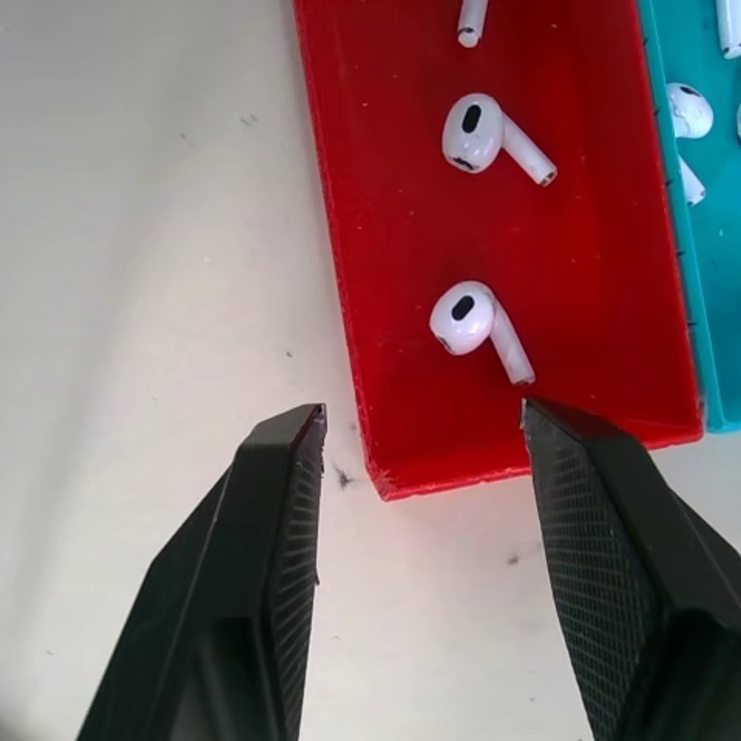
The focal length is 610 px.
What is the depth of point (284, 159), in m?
0.186
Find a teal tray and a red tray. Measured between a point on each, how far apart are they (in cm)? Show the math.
Teal tray: pixel (729, 235), depth ≈ 18.5 cm
Red tray: pixel (575, 253), depth ≈ 18.3 cm
Offset in the image plane ≈ 4.8 cm
Depth offset = 18.5 - 18.3 = 0.2 cm
Straight-line distance = √(offset in the image plane² + depth offset²) = √(4.8² + 0.2²) = 4.8 cm
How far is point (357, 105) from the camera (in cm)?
17.4
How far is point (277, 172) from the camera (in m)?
0.185
